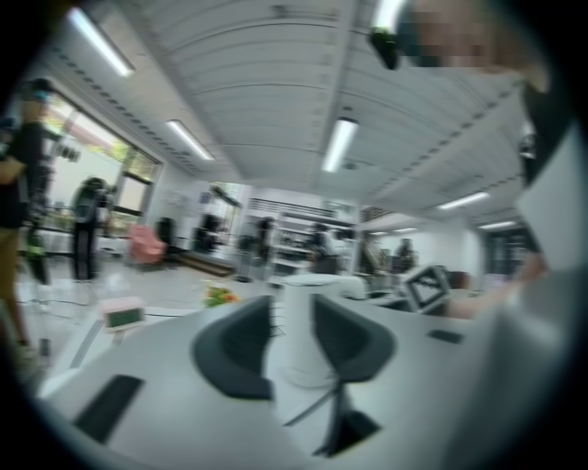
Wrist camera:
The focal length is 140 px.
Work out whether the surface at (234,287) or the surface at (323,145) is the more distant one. surface at (234,287)
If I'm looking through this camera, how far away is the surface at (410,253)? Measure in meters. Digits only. 2.7
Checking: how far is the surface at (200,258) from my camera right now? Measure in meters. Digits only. 3.2
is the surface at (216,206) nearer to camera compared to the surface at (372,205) No.
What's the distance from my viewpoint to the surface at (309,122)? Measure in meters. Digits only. 1.7
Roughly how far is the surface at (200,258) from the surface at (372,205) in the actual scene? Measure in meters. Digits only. 4.9
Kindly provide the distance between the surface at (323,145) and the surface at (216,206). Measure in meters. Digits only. 4.0
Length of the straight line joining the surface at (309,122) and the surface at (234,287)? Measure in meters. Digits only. 3.2
